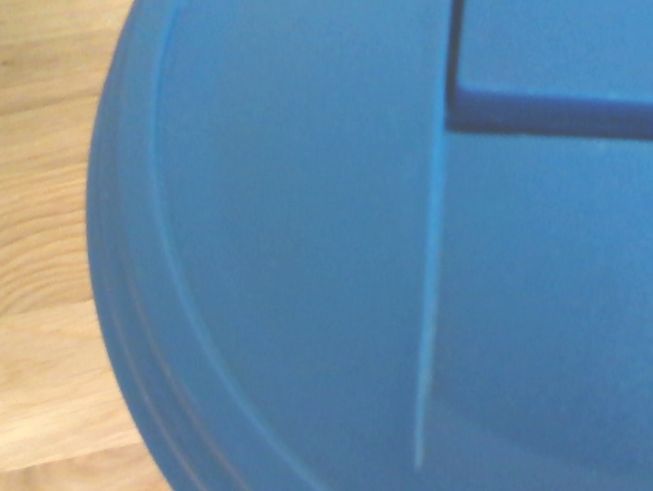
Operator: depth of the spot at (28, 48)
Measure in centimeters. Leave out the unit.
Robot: 34.7
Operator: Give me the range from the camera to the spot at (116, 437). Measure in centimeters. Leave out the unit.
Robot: 30.4
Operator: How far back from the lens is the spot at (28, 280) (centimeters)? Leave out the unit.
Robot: 31.9
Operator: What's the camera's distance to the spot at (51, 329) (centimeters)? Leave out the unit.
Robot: 31.4
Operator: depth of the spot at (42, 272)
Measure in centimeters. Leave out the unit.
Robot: 32.1
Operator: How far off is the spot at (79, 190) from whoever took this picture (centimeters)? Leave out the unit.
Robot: 33.1
